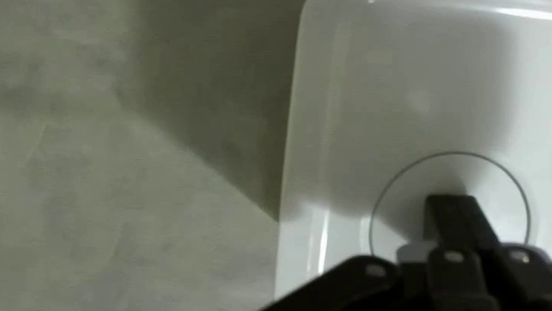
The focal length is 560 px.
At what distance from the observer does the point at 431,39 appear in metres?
0.18

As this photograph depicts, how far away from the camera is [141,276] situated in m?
0.35

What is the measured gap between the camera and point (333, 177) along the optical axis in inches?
7.38

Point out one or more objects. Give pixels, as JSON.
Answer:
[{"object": "lid", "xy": [416, 76]}, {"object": "round button", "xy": [450, 173]}]

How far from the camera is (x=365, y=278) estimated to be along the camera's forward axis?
115 millimetres

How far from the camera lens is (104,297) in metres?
0.35

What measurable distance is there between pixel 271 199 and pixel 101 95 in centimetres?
10.9

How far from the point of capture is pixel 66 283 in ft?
1.16

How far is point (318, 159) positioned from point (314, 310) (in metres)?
0.09

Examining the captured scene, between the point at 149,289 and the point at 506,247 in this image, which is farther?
the point at 149,289

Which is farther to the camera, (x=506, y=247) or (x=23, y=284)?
(x=23, y=284)

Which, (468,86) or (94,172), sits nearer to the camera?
(468,86)

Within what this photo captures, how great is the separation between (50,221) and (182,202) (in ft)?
0.25

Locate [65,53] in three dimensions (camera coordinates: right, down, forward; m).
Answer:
(-0.110, -0.054, 0.319)

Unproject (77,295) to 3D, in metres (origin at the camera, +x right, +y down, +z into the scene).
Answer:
(-0.117, 0.084, 0.355)

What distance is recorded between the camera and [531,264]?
0.12 m

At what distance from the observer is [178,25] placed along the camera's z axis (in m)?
0.31

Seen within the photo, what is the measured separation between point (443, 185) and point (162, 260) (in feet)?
0.70
